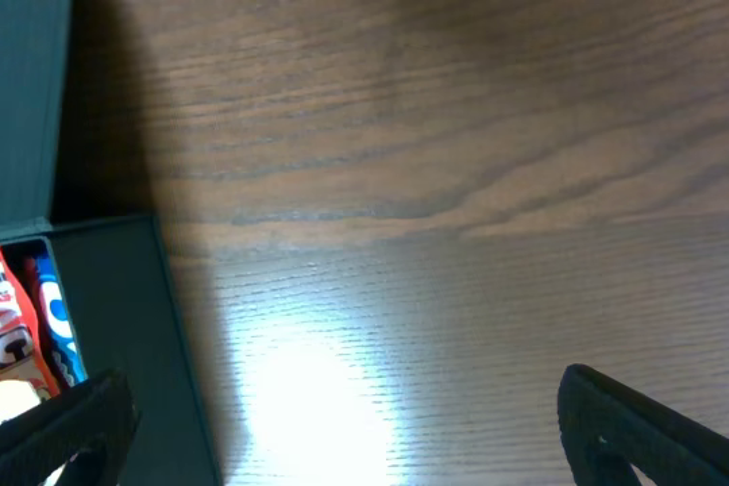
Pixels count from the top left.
Gripper shoves the blue Oreo pack @ [47, 299] sideways, camera view: which way does it go, left or right?
Answer:
left
Where should a text box go to avoid covering the blue Oreo pack @ [47, 299], right or left?
Answer:
right
